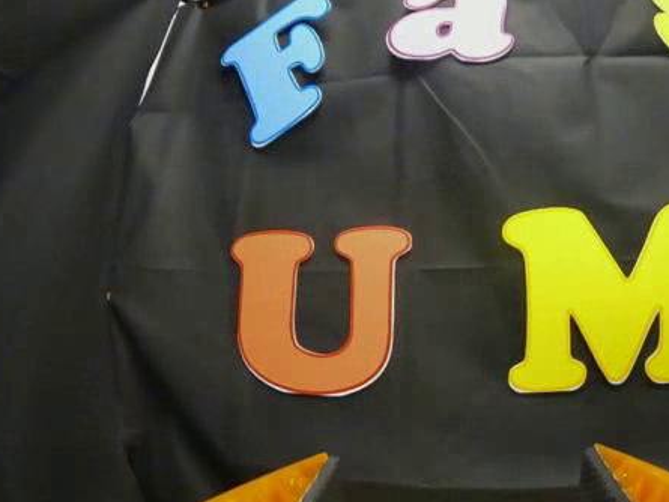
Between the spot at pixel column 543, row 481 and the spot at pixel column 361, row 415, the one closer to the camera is the spot at pixel column 543, row 481.
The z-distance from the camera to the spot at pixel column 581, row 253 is 57.0 cm.
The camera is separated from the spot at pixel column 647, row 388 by 51.0 cm.
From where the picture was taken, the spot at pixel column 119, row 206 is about 77.3 cm away.
